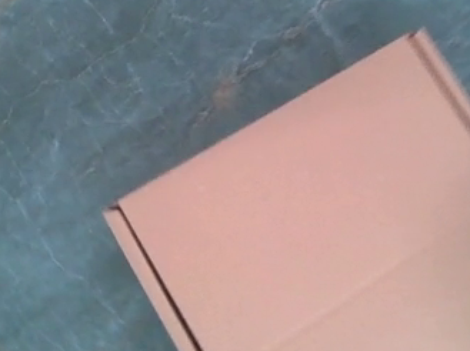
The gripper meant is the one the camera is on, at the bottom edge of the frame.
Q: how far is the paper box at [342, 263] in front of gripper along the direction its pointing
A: 106 millimetres
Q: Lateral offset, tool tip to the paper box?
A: Right: 40 millimetres
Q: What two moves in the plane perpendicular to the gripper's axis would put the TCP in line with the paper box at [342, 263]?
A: Right: 40 millimetres; down: 67 millimetres
